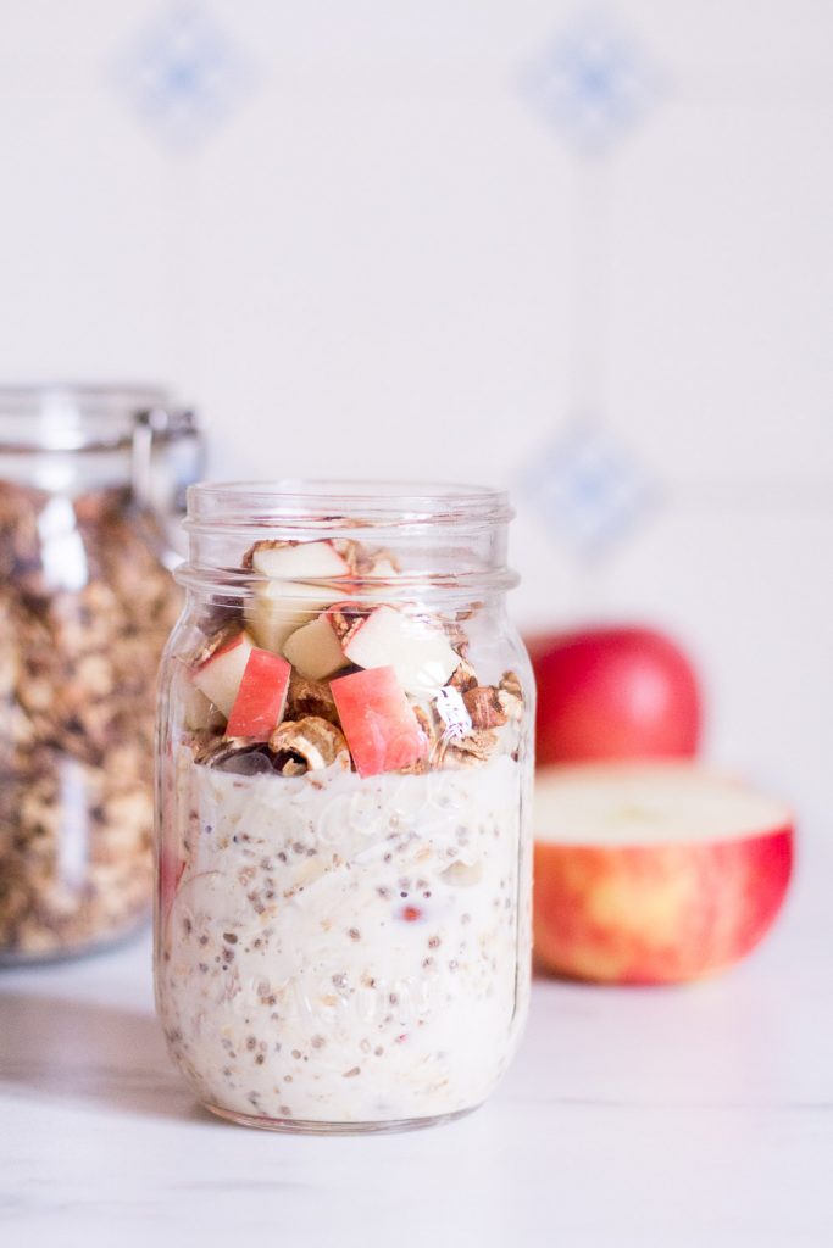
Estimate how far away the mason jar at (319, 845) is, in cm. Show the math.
Endpoints: (344, 481), (344, 1131)
True size: about 13.9 cm
Size in the image = 1131 - 481 = 650 px
Focal length: about 2790 px
Distance from the camera = focal length * true size / size in the image = 2790 * 13.9 / 650 = 59.7 cm
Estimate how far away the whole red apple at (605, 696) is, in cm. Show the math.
Endpoints: (536, 693), (702, 694)
True size: about 5.0 cm
Size in the image = sqrt((702 - 536)^2 + (694 - 693)^2) = 166 px
Distance from the camera = focal length * true size / size in the image = 2790 * 5.0 / 166 = 84.0 cm
